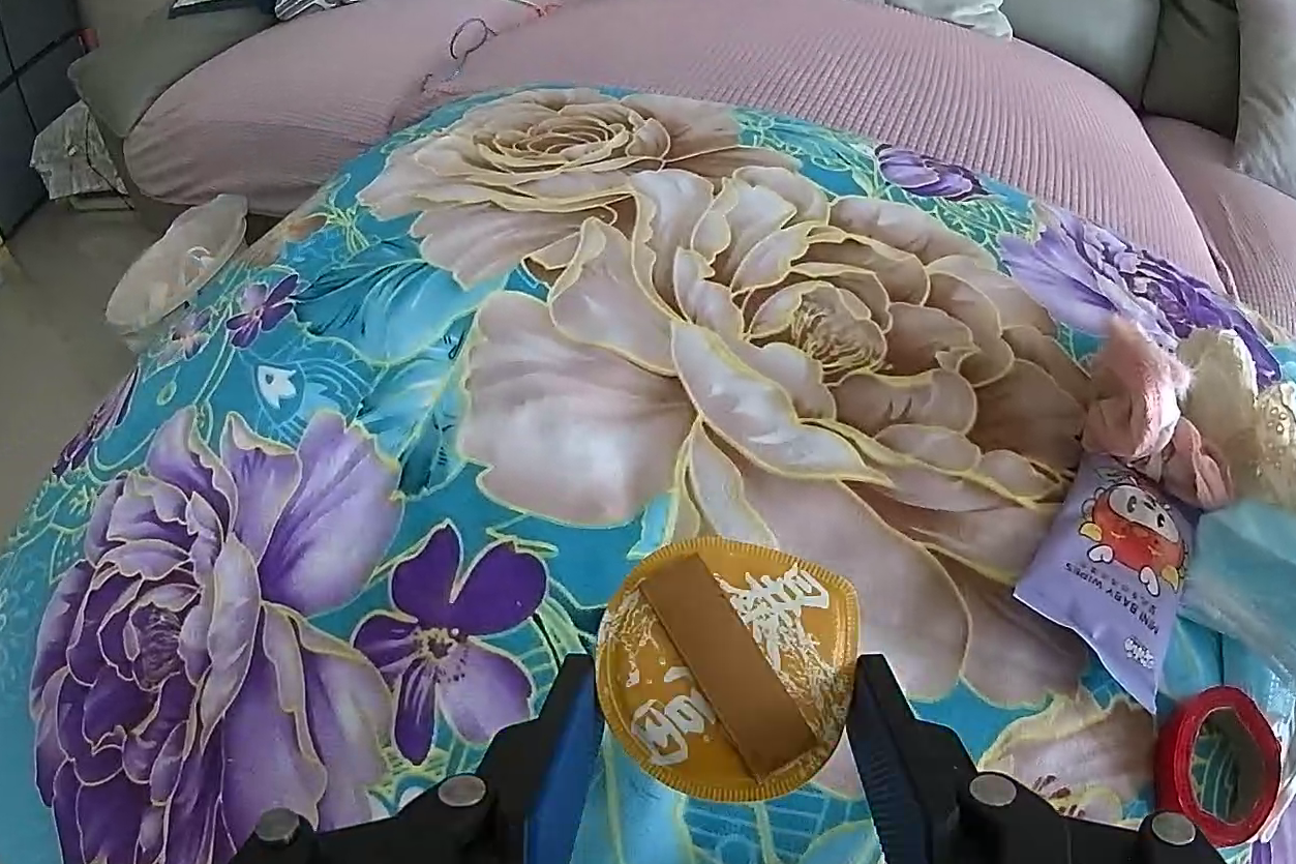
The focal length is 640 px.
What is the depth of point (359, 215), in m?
0.280
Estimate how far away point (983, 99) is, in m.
0.423
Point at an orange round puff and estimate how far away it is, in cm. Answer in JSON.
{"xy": [727, 673], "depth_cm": 11.2}
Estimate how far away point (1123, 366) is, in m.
0.183
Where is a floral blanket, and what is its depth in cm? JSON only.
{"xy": [307, 459], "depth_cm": 20.8}
